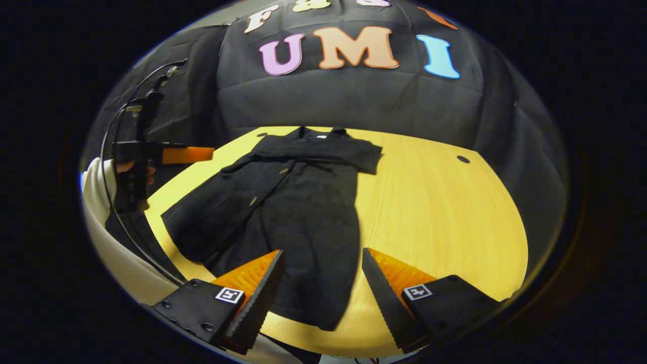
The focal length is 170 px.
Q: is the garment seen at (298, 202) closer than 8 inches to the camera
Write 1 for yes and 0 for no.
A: 0
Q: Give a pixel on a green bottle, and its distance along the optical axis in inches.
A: I can't find the green bottle in this picture.
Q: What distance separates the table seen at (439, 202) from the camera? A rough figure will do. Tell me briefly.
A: Roughly 11 inches from the viewpoint.
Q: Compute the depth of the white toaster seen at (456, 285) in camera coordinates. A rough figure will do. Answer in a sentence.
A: I don't see the white toaster anywhere in the frame.
